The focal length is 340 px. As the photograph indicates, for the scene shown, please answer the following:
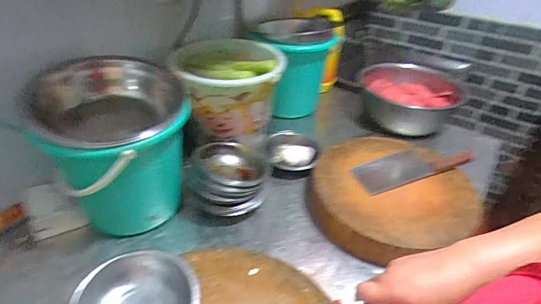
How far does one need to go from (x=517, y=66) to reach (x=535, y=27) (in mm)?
155

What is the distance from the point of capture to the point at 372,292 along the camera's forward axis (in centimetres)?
37.4

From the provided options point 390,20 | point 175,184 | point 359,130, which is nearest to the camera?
point 175,184

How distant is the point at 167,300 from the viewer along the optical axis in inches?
19.77

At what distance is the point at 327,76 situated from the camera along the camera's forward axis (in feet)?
3.858

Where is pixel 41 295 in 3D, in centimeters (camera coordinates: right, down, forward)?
(-40.9, 25.7, 61.1)

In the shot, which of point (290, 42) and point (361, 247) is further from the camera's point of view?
point (290, 42)

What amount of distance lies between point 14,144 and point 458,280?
2.434 feet

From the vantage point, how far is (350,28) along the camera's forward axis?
1.399 m

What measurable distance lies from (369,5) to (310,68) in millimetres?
535

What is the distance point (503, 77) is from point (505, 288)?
1515 millimetres

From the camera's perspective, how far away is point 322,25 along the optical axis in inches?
47.80

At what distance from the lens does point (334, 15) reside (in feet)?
3.802

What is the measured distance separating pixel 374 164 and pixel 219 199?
0.382 m

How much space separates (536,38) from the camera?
53.76 inches

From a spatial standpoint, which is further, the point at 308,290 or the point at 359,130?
the point at 359,130

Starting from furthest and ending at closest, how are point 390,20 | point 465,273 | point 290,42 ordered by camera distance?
point 390,20
point 290,42
point 465,273

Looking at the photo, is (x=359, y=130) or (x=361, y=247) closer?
(x=361, y=247)

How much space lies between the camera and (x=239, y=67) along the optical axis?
0.883 meters

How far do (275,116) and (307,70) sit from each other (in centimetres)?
16.9

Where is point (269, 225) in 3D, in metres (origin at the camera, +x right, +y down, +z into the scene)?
(-0.002, 0.164, 0.761)

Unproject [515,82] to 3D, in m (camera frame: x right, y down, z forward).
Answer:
(1.050, -0.298, 1.468)

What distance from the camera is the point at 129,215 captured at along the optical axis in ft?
2.268
